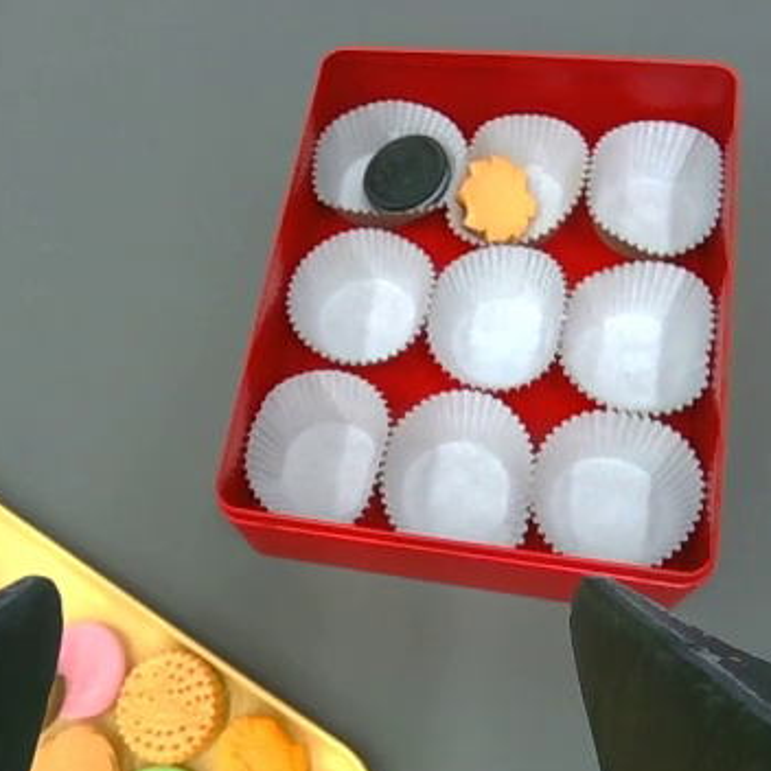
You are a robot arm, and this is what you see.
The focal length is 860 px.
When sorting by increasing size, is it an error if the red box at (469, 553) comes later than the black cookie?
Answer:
No
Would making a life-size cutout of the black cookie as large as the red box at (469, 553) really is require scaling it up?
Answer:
Yes
